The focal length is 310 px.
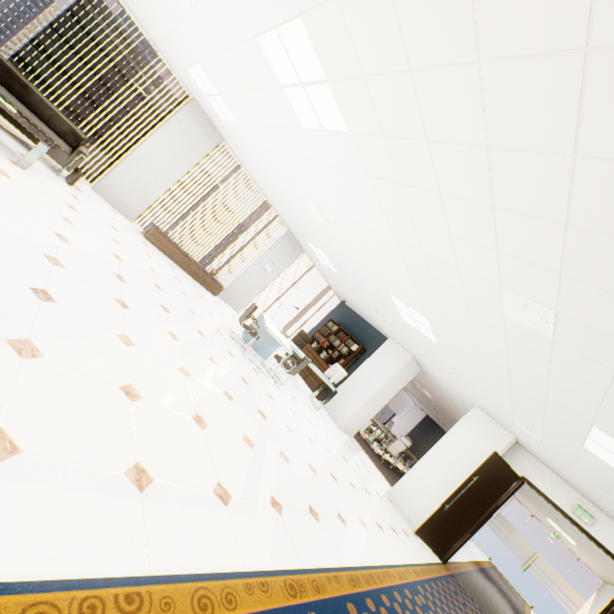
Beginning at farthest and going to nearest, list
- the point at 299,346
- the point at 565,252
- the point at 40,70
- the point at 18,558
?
the point at 40,70 → the point at 299,346 → the point at 565,252 → the point at 18,558

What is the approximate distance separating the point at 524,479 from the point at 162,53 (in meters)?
11.6

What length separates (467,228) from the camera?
2746 millimetres

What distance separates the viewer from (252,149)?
6184mm

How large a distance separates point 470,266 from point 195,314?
457cm

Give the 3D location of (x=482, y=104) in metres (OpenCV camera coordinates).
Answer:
(1.03, -1.19, 1.80)

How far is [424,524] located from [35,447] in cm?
739

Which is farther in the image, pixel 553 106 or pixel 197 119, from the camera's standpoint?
pixel 197 119

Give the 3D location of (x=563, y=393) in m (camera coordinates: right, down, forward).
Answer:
(3.01, 1.02, 3.61)

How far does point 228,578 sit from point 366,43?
3.55 metres

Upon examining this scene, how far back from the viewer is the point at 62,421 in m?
1.73

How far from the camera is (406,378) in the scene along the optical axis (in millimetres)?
9406

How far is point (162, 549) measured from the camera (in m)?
1.62

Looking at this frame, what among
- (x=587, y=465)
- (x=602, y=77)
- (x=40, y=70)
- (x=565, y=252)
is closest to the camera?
(x=602, y=77)

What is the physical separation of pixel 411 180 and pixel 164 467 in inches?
122

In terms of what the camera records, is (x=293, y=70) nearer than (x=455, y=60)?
No

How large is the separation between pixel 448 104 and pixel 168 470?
10.0ft

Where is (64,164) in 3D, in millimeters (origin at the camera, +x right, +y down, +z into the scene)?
(-4152, -2442, 5262)

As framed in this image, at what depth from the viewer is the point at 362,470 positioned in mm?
7027

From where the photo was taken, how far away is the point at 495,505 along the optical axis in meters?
6.55

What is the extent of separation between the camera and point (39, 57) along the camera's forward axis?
42.3 metres

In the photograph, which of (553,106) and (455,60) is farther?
(455,60)

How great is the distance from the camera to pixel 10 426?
1474 mm
